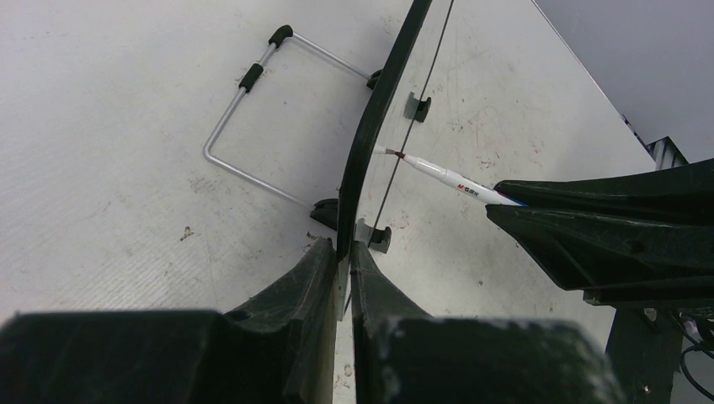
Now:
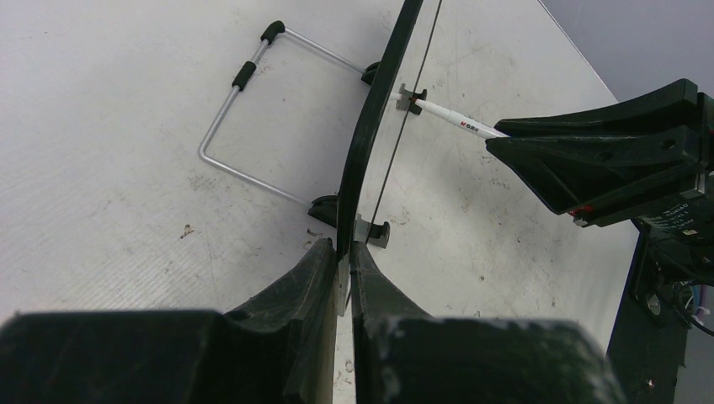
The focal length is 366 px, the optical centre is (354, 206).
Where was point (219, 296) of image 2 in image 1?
[218, 299]
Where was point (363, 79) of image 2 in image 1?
[368, 85]
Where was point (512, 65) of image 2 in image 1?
[511, 71]
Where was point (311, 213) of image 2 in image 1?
[312, 215]
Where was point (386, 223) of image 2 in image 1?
[388, 228]
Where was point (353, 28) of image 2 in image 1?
[354, 32]
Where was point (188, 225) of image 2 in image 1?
[188, 228]
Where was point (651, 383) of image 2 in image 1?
[647, 389]
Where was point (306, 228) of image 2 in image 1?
[306, 231]
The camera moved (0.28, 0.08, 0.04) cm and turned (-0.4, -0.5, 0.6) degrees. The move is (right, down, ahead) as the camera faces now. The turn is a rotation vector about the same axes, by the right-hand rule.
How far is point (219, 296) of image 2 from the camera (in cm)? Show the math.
In image 1: (218, 299)
Lens distortion: small
Corrected for the turn = (218, 299) rotated by (0.4, 0.5, -0.6) degrees = (223, 297)
Parallax in x = 223 - 219 = 4 px, too small to triangulate
Estimated depth ≈ 25.7 cm
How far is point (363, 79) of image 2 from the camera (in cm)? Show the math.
In image 1: (368, 85)
Lens distortion: small
Corrected for the turn = (368, 85) rotated by (0.4, 0.5, -0.6) degrees = (370, 82)
Parallax in x = 370 - 363 = 7 px, too small to triangulate
Estimated depth ≈ 37.3 cm
